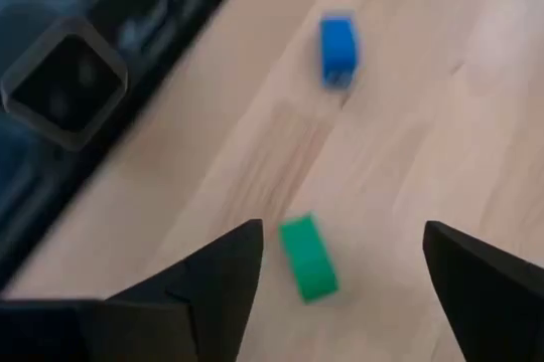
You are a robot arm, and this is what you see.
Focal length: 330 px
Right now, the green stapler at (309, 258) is 39 millimetres from the gripper tips.
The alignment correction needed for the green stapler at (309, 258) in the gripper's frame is 14 millimetres to the left and 26 millimetres down.
